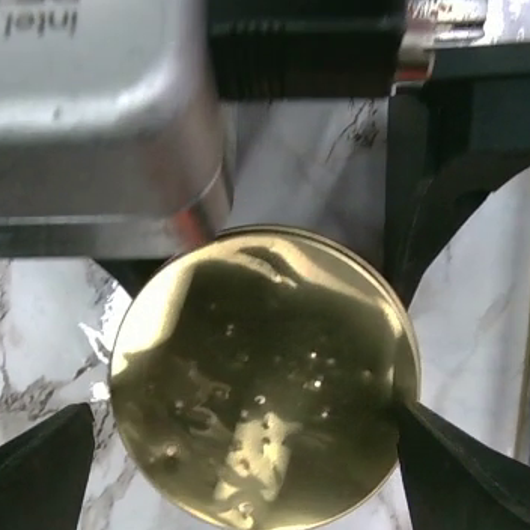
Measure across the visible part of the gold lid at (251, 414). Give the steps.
True span ~ 8.1 cm
Opposite edges: (217, 525), (309, 233)
Span in pixels = sqrt((309 - 217)**2 + (525 - 233)**2) = 306 px
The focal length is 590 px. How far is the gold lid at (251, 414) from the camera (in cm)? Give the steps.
Distance = focal length * true span / span in pixels = 590 * 8.1 / 306 = 15.6 cm
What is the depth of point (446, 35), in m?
0.096
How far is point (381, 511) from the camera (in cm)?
22.9
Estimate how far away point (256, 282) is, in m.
0.150
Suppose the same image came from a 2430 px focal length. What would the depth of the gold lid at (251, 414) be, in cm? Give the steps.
Distance = focal length * true span / span in pixels = 2430 * 8.1 / 306 = 64.3 cm
